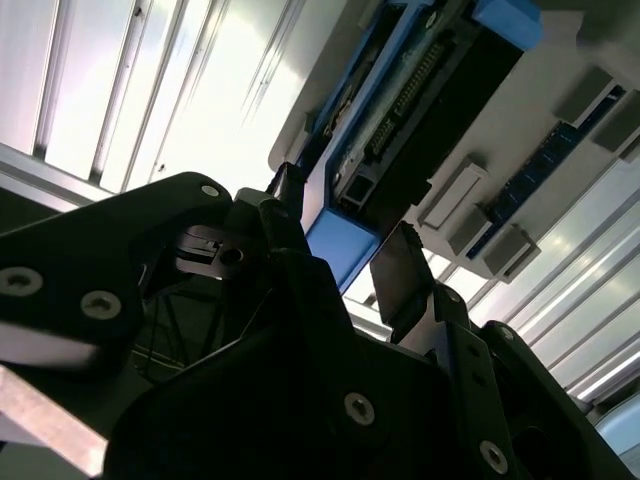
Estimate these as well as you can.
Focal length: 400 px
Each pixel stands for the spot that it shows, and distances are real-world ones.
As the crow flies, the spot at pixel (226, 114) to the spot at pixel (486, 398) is 23.7 cm.
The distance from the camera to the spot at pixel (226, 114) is 26.4 cm.
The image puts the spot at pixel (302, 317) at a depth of 7.6 cm.
